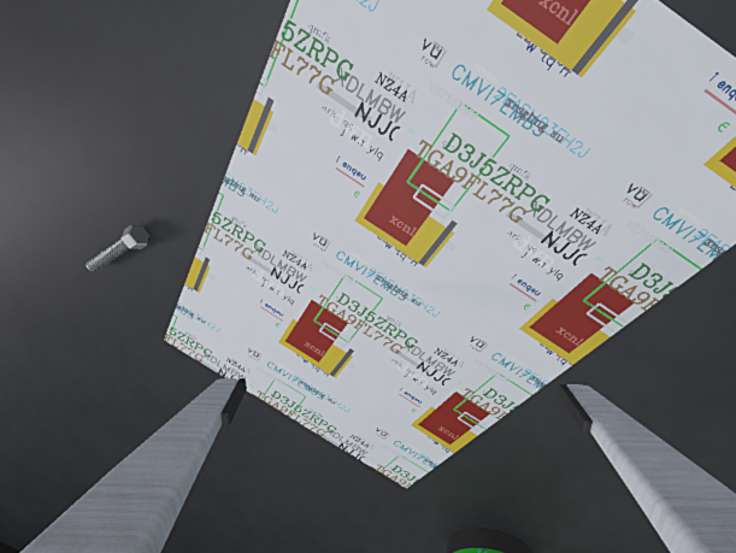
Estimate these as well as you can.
Q1. Say whether the bolt near (x=128, y=241) is located less than 55 cm from the camera that shot this.
A1. Yes

Q2. does point (x=522, y=448) sit closer to the lens than point (x=546, y=106) does
A2. No

Q3. Is point (x=53, y=383) less than 90 cm from the camera?
A3. Yes

Q4. How far does the camera sit from point (x=730, y=25) (centimetres)? Reply in plain English.
A4. The photo places point (x=730, y=25) at a depth of 13.7 cm.

Q5. Camera-to-point (x=477, y=523) range (centimetres)? Reply in plain English.
A5. From the viewpoint of this photo, point (x=477, y=523) is 30.2 cm away.

Q6. From this vantage point, how far off is point (x=714, y=353) (centimetres)? Reply in plain English.
A6. Measured from the camera, point (x=714, y=353) is 19.4 cm away.

